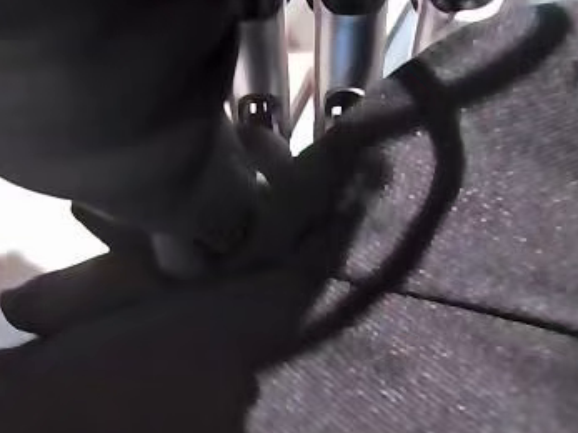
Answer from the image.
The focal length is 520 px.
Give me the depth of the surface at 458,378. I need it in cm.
I'd say 6.1 centimetres.

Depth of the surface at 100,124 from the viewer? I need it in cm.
Its depth is about 6.8 centimetres.

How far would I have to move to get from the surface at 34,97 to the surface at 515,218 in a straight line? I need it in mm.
Straight line: 59 millimetres.

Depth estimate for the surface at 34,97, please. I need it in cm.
About 6.2 centimetres from the camera.

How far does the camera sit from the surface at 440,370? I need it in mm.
About 62 millimetres.

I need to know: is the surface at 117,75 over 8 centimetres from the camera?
No.

